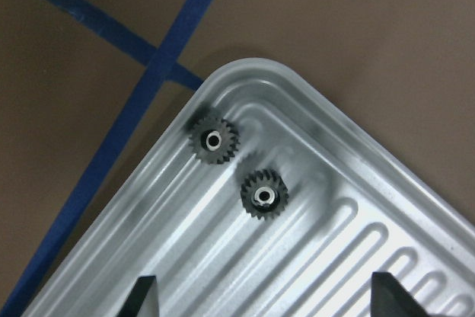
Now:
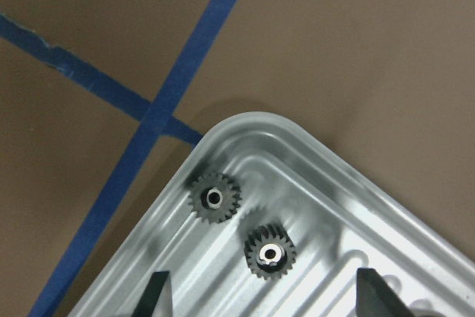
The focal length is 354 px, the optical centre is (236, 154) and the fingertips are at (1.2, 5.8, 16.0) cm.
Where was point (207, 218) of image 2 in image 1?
[206, 159]
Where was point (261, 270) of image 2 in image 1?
[255, 210]
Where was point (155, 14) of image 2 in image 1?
out of view
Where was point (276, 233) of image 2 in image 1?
[271, 176]
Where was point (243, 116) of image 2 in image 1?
[243, 61]
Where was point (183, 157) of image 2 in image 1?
[184, 101]
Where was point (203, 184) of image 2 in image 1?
[203, 127]
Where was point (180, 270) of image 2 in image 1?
[180, 209]
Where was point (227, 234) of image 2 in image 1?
[225, 176]
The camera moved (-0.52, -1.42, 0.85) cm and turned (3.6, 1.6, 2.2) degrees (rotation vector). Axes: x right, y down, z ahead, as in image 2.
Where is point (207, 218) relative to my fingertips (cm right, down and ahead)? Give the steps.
Same point in image 1: (206, 159)
Lens distortion: small
Corrected for the turn = (206, 159) rotated by (-3.6, -1.6, -2.2) degrees = (197, 183)
Disparity in y = 183 - 218 = -35 px
Pixels from centre = 183 - 154 = 29 px
Depth = (focal length · move down - pixels from centre · move ahead) / disparity = (354 · (-1.42) - 29 · 0.85) / (-35) = (-502.68 - 24.65) / (-35) = -527.33 / (-35) = 15.1 cm
Right of the camera = (x - centre x) · depth / focal length = (207 - 236) · 15.1 / 354 = -1.2 cm
Down from the camera = (y - centre y) · depth / focal length = (218 - 154) · 15.1 / 354 = 2.7 cm
From the fingertips = (right, down, depth) - fingertips = (-1.2, 2.7, 15.1) - (1.2, 5.8, 16.0) = (-2.4, -3.1, -0.9) cm
Is that point where the fingertips would close? no
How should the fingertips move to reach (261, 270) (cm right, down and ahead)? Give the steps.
Same point in image 1: (255, 210)
Lens distortion: small
Corrected for the turn = (255, 210) rotated by (-3.6, -1.6, -2.2) degrees = (248, 232)
Disparity in y = 232 - 270 = -38 px
Pixels from centre = 232 - 154 = 78 px
Depth = (focal length · move down - pixels from centre · move ahead) / disparity = (354 · (-1.42) - 78 · 0.85) / (-38) = (-502.68 - 66.3) / (-38) = -568.98 / (-38) = 15.0 cm
Right of the camera = (x - centre x) · depth / focal length = (261 - 236) · 15.0 / 354 = 1.1 cm
Down from the camera = (y - centre y) · depth / focal length = (270 - 154) · 15.0 / 354 = 4.9 cm
From the fingertips = (right, down, depth) - fingertips = (1.1, 4.9, 15.0) - (1.2, 5.8, 16.0) = (-0.1, -0.9, -1.0) cm
Is that point where the fingertips would close? yes
